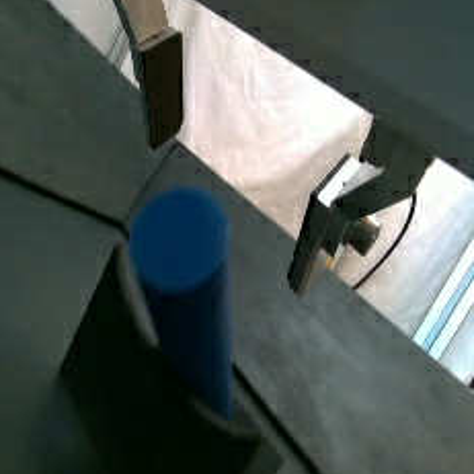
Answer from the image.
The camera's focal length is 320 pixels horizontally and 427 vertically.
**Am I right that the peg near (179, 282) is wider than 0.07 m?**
nope

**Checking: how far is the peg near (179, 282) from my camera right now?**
0.118 m

